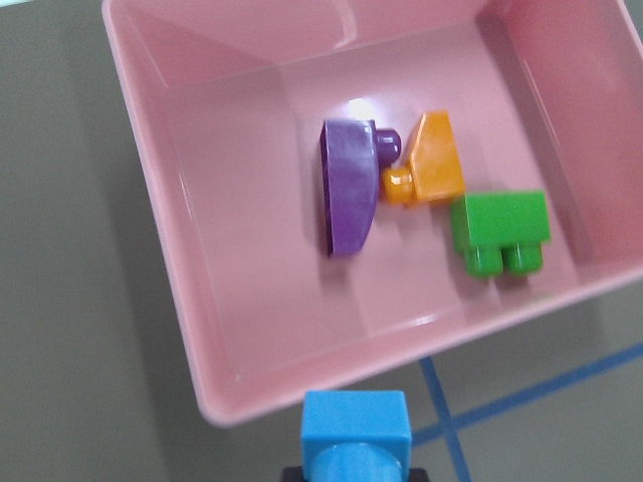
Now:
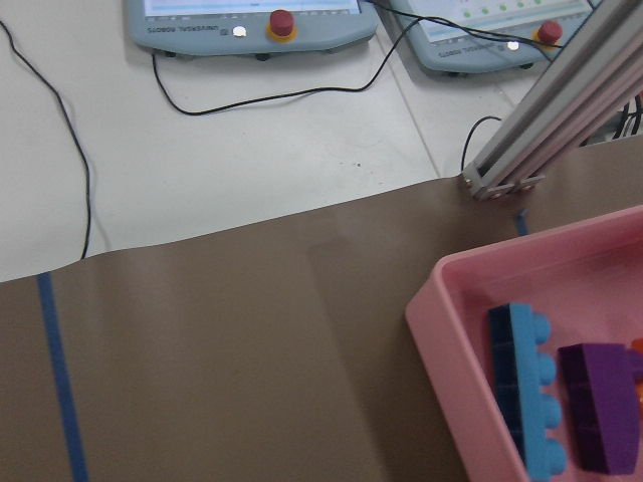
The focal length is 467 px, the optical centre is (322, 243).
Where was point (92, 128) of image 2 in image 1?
out of view
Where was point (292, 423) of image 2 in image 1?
out of view
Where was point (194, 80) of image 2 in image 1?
out of view
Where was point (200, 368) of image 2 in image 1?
out of view
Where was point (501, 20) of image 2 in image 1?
out of view
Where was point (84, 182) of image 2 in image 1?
out of view
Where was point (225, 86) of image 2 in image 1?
out of view
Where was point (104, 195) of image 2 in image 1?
out of view
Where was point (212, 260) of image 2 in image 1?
out of view
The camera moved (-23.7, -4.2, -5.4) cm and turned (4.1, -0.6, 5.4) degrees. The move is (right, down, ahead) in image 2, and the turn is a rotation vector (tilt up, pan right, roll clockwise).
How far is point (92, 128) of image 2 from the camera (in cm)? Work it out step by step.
Match in image 1: out of view, so can't triangulate
Depth by eye ≈ 52.6 cm
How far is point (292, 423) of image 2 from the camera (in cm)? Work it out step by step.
Match in image 1: out of view, so can't triangulate
Depth by eye ≈ 34.1 cm
